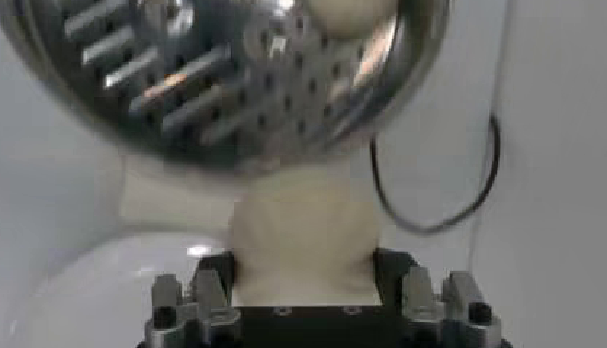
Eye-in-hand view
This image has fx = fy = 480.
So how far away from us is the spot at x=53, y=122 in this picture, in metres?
~0.455 m
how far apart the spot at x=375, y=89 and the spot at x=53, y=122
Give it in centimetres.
~31.4 cm
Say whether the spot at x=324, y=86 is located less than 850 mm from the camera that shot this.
yes
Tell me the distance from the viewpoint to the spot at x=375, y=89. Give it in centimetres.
~35.9 cm
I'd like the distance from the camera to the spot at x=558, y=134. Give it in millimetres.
~606 mm
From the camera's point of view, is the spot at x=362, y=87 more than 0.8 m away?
no
